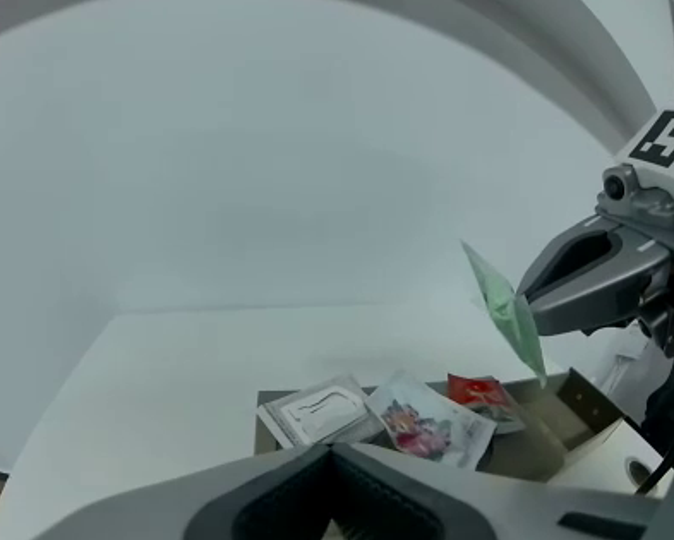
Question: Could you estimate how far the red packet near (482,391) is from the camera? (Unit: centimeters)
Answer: 20.8

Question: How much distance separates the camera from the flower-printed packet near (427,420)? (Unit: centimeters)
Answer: 16.7

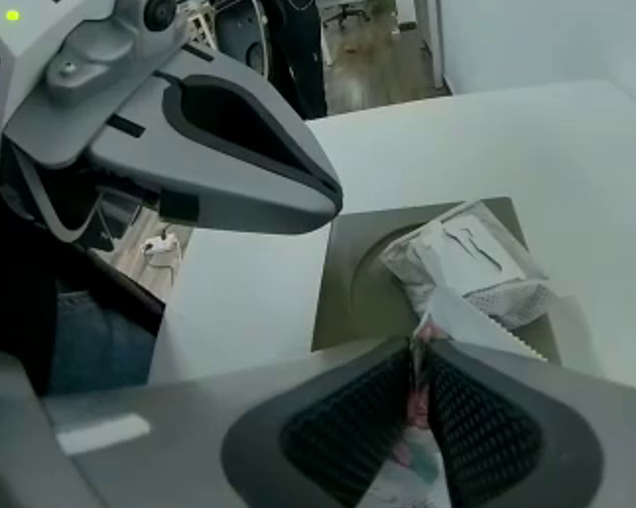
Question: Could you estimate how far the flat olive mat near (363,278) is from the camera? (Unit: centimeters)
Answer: 16.5

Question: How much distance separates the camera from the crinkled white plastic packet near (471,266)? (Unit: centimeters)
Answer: 12.3

